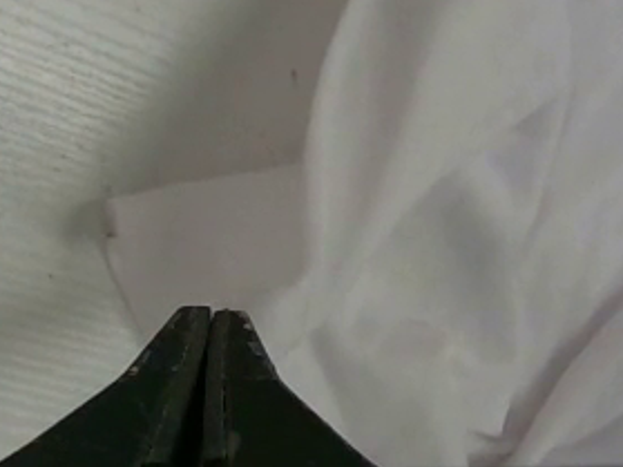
Range to the spot at 481,318? Report lengths in cm. Round it. Format: JSON
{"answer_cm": 28}
i need the depth for the spot at 320,54
Report lengths in cm. Round it. Format: JSON
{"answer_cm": 25}
If you measured straight from the spot at 521,72 to the spot at 284,110 with a ruler, what would you get? Report lengths in cm. Round it. Format: JSON
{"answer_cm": 8}
Depth to the spot at 521,72, please. Report lengths in cm. Round it. Format: JSON
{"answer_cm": 27}
What's the depth to the spot at 592,56? Report lengths in cm. Round it. Format: JSON
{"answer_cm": 33}
Based on this photo, what's the distance between the spot at 320,54 and the spot at 244,61? Report lengths in cm. Round it. Format: JSON
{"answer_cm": 3}
